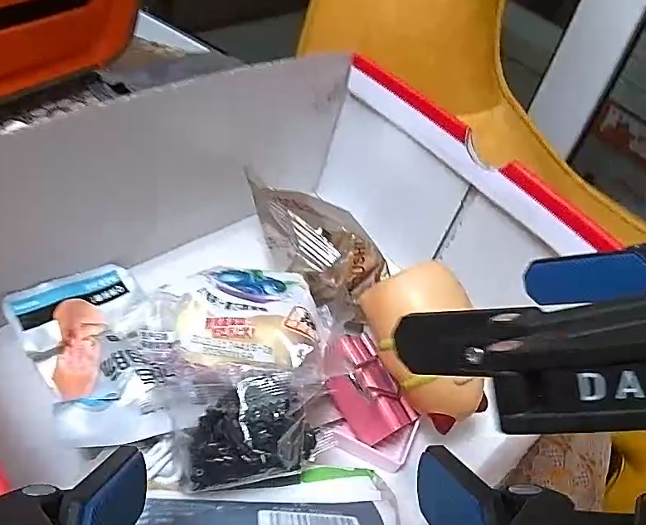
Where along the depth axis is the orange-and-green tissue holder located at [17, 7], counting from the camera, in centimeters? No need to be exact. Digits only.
36

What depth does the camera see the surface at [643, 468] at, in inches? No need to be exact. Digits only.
25

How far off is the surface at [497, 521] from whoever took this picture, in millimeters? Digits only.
97

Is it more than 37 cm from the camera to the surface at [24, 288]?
nope

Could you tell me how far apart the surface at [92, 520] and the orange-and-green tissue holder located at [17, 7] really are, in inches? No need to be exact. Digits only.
15

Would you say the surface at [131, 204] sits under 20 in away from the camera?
yep

